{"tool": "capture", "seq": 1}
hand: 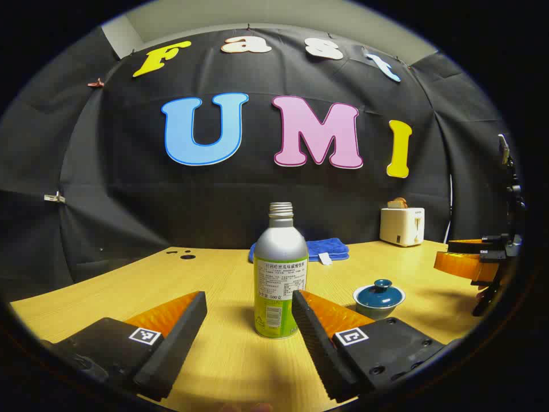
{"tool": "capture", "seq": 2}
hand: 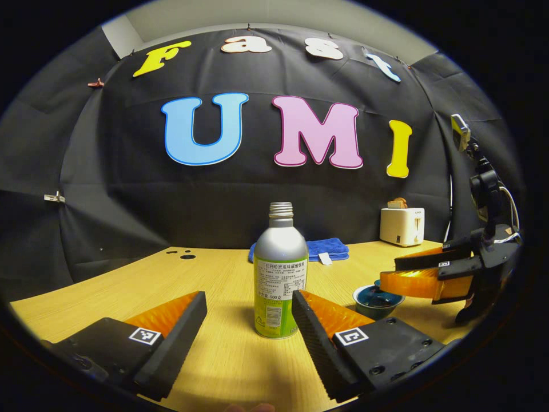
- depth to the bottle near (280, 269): 18.3 centimeters
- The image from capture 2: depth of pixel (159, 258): 48.0 centimeters
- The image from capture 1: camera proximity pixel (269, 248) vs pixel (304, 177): pixel (269, 248)
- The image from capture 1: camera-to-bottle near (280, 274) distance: 18.2 centimeters
